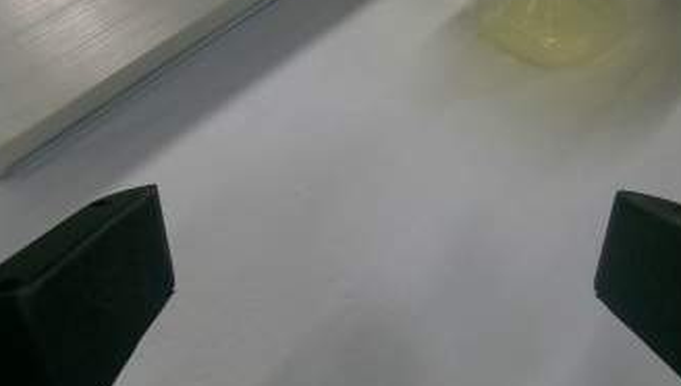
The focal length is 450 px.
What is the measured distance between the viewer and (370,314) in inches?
5.74

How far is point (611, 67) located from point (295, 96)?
14.2 cm

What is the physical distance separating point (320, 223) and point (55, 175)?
11.7cm

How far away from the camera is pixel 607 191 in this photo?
0.164 meters

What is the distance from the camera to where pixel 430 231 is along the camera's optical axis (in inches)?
6.35

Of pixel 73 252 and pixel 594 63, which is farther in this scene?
pixel 594 63

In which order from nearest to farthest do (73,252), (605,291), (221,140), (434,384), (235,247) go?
1. (73,252)
2. (605,291)
3. (434,384)
4. (235,247)
5. (221,140)

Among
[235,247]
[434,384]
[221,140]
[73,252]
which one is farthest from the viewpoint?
[221,140]

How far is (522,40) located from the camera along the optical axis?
0.701ft

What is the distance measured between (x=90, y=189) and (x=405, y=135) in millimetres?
131

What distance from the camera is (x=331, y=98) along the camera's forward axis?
203 mm

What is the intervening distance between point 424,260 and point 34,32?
0.216m

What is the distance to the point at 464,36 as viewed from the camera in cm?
21.9

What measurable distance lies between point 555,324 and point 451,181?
0.205 ft

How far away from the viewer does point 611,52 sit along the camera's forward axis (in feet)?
0.672

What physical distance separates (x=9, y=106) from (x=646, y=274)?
0.769 feet

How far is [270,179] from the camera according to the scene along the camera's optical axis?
7.11 inches

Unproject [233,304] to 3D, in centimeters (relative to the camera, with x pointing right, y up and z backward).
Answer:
(-3.6, -3.8, -15.2)

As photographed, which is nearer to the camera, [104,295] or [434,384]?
[104,295]

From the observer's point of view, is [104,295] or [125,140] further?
[125,140]

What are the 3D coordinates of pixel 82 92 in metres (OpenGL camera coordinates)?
(-0.111, 0.043, -0.198)

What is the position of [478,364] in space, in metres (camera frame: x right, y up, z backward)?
(0.042, -0.052, -0.134)

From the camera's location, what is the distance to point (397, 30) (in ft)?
0.740
